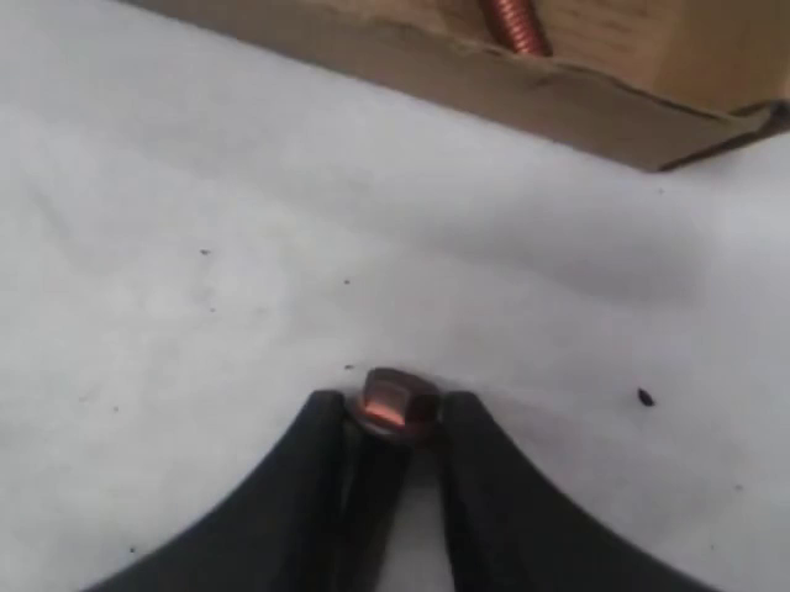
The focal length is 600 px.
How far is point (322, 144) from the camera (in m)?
0.129
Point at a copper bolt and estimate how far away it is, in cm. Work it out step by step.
Position in the image: (394, 397)
Edges: (363, 386), (433, 424)
Size in pixels = √((433 − 363)² + (424 − 386)²) = 80 px
Real size ≈ 1.5 cm
Depth = focal length × real size / size in pixels = 600 × 1.5 / 80 = 11.2 cm
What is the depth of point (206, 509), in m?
0.123
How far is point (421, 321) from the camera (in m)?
0.128
